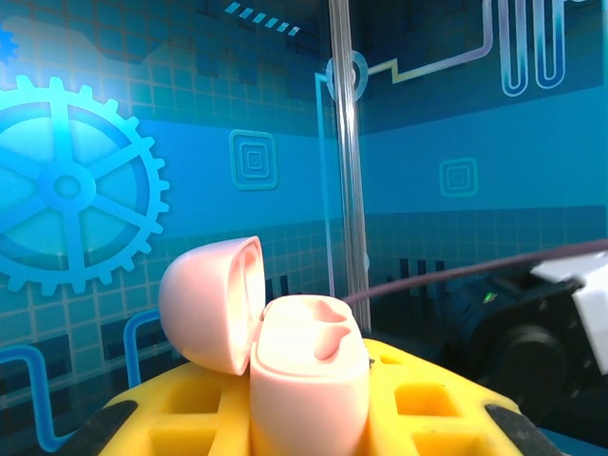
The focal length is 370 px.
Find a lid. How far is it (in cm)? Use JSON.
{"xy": [212, 303], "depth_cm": 6.0}
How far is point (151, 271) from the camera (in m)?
0.583
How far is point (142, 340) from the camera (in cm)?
57.0
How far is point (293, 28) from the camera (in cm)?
81.4
